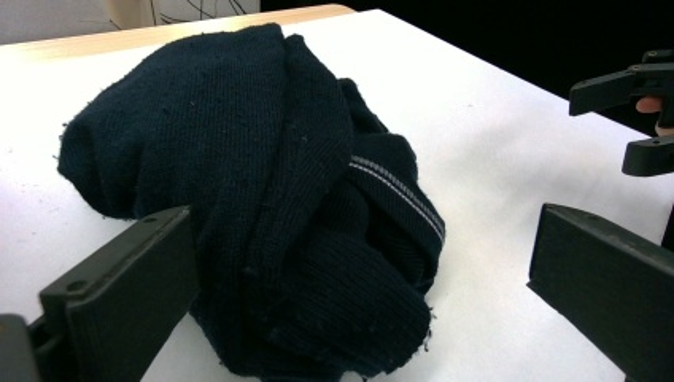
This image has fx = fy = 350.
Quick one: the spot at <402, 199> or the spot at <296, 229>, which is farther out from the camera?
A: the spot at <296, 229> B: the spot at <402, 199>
B

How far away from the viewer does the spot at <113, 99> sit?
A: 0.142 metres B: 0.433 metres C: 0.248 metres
A

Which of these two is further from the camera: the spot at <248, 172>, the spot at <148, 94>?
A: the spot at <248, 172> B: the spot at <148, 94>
B

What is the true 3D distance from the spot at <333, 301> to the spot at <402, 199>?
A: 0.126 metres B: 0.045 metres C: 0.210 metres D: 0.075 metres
D

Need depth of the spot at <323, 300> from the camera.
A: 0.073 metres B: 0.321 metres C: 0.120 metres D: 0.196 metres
C

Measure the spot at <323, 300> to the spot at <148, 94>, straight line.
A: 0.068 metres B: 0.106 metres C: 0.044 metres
B

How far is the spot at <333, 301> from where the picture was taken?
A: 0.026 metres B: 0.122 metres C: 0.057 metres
B

